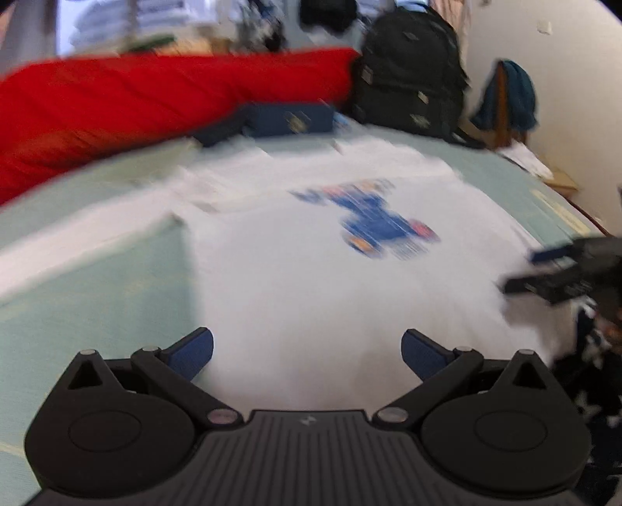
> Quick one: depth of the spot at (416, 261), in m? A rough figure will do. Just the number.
0.27
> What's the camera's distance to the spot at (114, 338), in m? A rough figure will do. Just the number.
0.18
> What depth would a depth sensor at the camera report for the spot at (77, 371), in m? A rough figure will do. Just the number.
0.07
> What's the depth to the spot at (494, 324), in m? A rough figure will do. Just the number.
0.21
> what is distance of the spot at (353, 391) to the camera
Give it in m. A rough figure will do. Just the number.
0.16
